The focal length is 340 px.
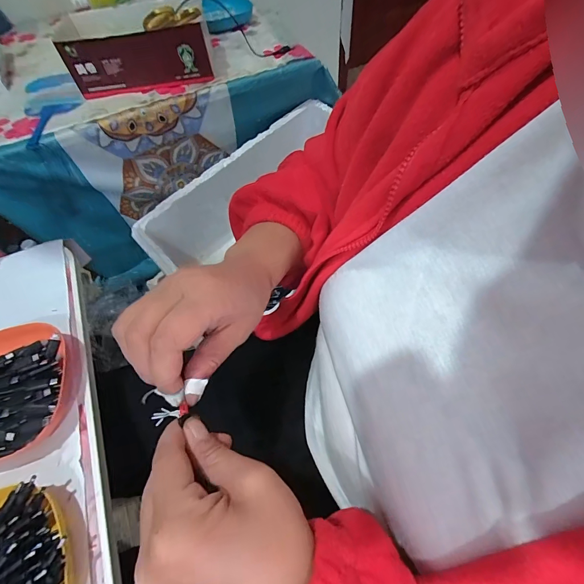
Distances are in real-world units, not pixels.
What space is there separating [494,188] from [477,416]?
0.120 m

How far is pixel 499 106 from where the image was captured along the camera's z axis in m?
0.172

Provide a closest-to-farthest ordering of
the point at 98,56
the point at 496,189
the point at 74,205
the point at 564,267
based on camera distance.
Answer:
the point at 564,267 → the point at 496,189 → the point at 98,56 → the point at 74,205

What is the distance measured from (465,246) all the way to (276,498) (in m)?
0.174

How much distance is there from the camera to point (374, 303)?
0.769ft

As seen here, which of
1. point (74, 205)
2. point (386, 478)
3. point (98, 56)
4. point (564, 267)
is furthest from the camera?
point (74, 205)

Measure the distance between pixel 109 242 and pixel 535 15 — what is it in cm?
82.7

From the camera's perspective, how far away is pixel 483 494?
6.34 inches

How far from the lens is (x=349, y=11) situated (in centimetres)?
128.5

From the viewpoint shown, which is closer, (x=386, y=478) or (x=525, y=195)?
(x=525, y=195)

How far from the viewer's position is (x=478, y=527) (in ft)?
0.528

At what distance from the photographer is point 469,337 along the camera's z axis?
189 millimetres

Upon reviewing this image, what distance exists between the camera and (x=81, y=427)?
332 mm

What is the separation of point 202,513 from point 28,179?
0.699 metres

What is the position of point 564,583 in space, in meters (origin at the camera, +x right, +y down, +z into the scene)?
(0.105, 0.112, 0.129)

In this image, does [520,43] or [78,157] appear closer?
[520,43]

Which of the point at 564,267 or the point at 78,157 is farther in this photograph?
the point at 78,157

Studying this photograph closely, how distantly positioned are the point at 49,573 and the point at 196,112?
0.685 m

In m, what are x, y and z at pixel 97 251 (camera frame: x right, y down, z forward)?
(-0.453, -0.093, 0.779)

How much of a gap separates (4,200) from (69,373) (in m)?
0.463

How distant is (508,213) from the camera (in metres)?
0.178

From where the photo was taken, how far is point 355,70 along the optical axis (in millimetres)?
1542

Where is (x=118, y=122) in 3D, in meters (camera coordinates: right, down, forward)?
(-0.311, -0.304, 0.600)
